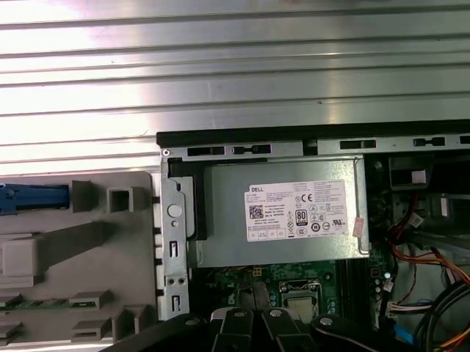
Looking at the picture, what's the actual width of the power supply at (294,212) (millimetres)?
approx. 77 millimetres
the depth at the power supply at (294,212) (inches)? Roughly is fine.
approx. 9 inches
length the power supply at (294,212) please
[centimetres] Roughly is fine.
approx. 12 centimetres
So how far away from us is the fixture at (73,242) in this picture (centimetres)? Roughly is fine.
approx. 30 centimetres
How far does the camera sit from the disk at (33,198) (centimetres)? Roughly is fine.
approx. 27 centimetres
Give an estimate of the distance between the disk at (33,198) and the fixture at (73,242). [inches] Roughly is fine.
approx. 2 inches
